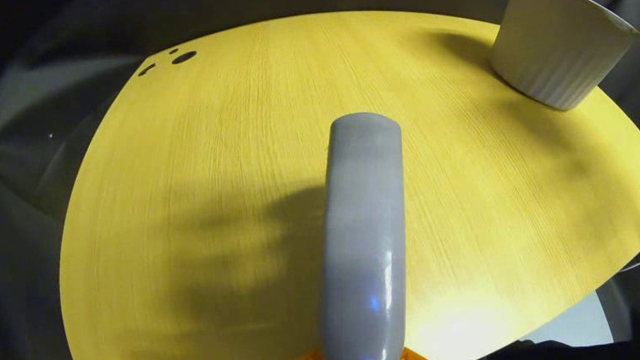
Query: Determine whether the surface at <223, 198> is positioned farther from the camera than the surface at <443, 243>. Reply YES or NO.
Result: YES
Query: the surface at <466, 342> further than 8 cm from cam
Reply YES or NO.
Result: YES
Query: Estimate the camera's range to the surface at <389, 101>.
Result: 29.7 cm
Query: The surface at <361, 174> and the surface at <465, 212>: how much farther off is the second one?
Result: 8.5 cm
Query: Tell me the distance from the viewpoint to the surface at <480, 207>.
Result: 20.5 cm
